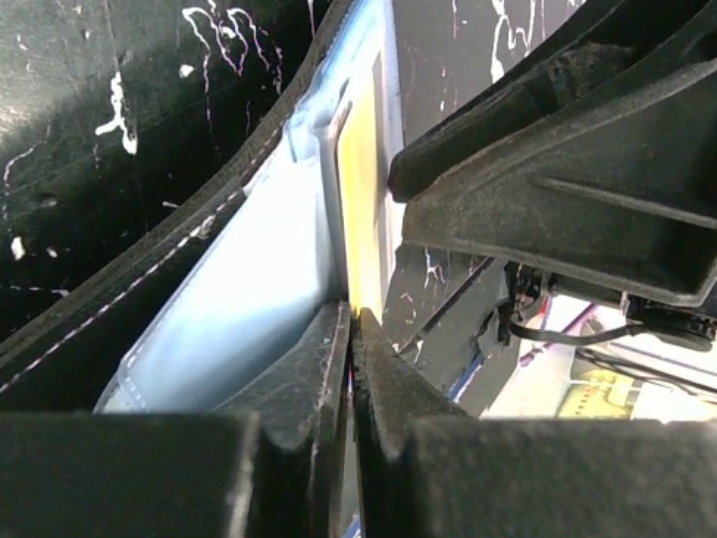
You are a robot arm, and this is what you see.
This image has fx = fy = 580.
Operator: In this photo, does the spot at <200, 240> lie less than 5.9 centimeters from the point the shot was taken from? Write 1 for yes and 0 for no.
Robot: 0
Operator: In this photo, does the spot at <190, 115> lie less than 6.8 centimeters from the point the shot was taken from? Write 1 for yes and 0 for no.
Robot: 0
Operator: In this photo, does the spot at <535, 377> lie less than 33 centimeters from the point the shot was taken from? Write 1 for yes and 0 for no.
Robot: 0
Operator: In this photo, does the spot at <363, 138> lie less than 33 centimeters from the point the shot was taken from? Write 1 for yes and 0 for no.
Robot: 1
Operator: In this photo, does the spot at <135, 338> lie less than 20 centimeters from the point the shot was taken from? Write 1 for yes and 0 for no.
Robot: 1
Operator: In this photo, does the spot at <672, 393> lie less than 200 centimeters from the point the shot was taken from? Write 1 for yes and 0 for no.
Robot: 1
